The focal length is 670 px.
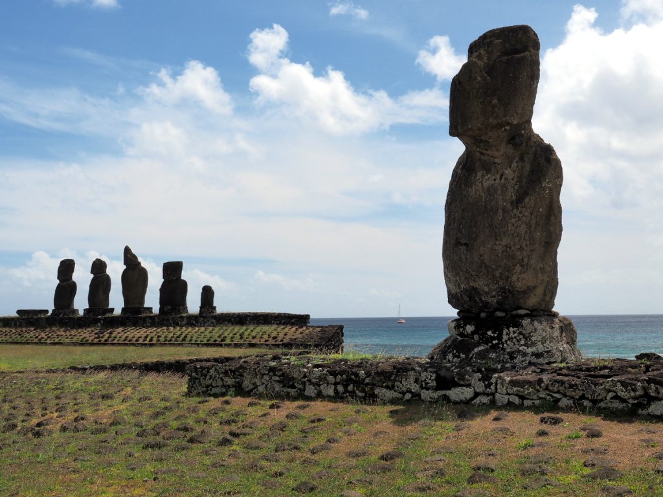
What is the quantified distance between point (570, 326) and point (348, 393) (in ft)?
11.9

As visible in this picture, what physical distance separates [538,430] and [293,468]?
9.29 feet

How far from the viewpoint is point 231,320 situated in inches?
1374

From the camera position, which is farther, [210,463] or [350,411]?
[350,411]

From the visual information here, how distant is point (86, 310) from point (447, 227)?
109ft

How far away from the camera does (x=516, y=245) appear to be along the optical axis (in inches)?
398

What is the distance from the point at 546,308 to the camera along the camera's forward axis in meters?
10.4

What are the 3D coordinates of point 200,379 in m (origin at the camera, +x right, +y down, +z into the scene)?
(-2.39, 2.39, 12.25)

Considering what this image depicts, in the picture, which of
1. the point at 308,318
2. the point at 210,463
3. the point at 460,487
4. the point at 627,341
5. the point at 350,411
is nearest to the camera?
the point at 460,487

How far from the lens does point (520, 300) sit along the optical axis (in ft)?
33.4

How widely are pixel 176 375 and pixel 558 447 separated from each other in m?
13.9

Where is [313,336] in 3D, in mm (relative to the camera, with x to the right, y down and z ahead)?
(-765, 3795, 28875)

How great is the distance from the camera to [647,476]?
6.02m

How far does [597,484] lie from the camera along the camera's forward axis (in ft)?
19.5

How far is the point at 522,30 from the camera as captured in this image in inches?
394

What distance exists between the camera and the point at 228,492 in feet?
21.8

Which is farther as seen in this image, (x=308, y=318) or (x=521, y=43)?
(x=308, y=318)

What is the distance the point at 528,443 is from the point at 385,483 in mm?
1761

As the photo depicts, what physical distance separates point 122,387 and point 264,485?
8.45 meters

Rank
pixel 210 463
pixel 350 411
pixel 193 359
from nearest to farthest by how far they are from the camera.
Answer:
pixel 210 463 → pixel 350 411 → pixel 193 359

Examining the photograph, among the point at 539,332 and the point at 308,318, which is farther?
the point at 308,318

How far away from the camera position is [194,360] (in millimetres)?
20266

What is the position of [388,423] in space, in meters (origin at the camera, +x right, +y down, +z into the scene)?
(0.75, 2.30, 8.81)
